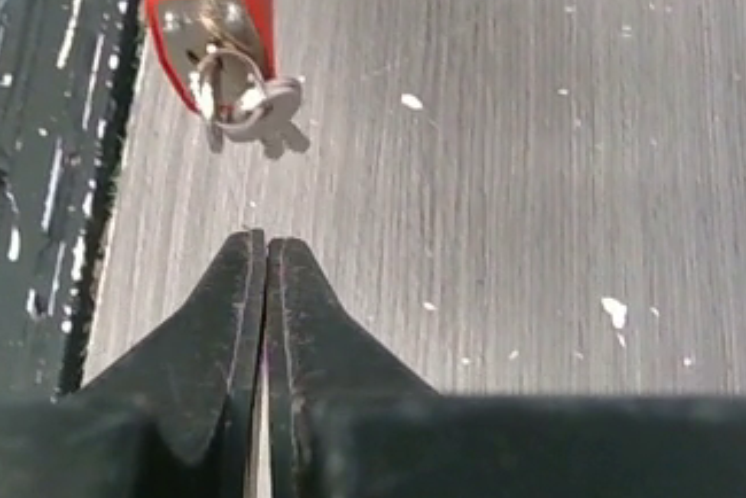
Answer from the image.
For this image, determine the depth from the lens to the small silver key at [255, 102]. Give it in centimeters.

Roughly 15.2 centimetres

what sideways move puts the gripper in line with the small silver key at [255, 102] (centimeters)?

0.2 centimetres left

